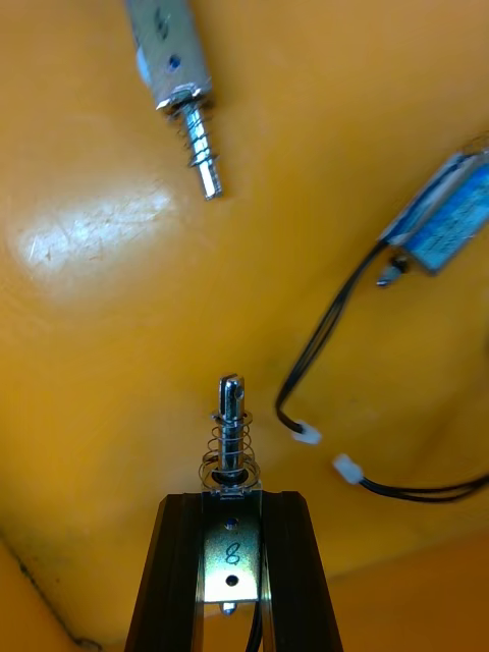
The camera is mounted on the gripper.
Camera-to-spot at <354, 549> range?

14.3 cm.

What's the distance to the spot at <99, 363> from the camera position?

12.5 cm.

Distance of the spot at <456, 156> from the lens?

10.4 cm.

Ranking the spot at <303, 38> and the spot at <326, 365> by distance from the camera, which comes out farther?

The spot at <326, 365>.

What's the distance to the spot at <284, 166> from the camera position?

10.9 cm.

